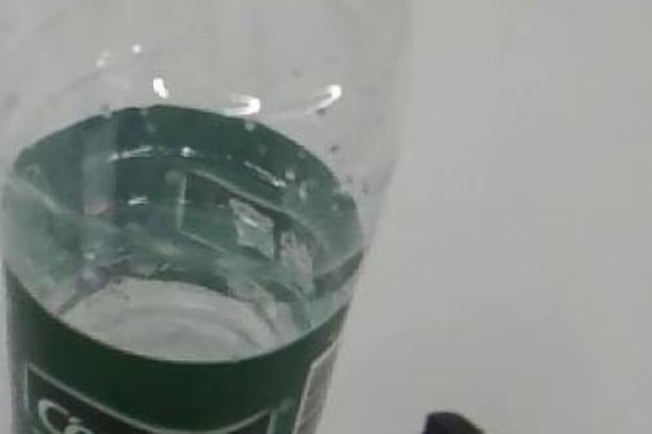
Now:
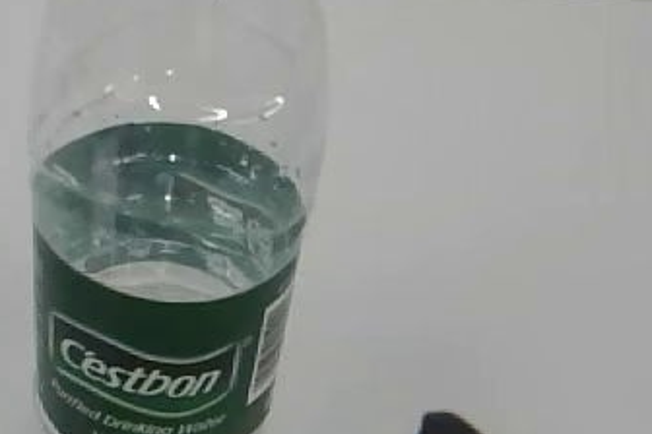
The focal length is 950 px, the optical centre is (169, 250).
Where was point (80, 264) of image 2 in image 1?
[63, 309]
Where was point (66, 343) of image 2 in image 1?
[45, 405]
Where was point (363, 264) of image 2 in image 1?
[410, 272]
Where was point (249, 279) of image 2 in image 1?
[288, 326]
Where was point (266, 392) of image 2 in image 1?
out of view
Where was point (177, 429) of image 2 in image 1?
out of view
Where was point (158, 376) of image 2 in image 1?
out of view
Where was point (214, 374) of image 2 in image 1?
out of view
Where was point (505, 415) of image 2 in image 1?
out of view
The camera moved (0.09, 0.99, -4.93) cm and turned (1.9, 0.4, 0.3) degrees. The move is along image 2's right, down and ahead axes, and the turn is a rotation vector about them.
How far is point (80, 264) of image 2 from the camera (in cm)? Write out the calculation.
In image 1: (63, 309)
Lens distortion: small
Without the rotation = (63, 309) rotated by (-1.9, -0.4, -0.3) degrees = (56, 341)
Parallax in y = 341 - 264 = 77 px
Pixels from centre = 341 - 250 = 91 px
Depth = (focal length * move down - pixels from centre * move ahead) / parallax = (950 * 0.99 - 91 * (-4.93)) / 77 = (940.5 - (-448.63)) / 77 = 1389.13 / 77 = 18.0 cm
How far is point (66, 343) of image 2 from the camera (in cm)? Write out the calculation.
In image 1: (45, 405)
Lens distortion: small
Without the rotation = (45, 405) rotated by (-1.9, -0.4, -0.3) degrees = (38, 438)
Parallax in y = 438 - 343 = 95 px
Pixels from centre = 438 - 250 = 188 px
Depth = (focal length * move down - pixels from centre * move ahead) / parallax = (950 * 0.99 - 188 * (-4.93)) / 95 = (940.5 - (-926.84)) / 95 = 1867.34 / 95 = 19.7 cm
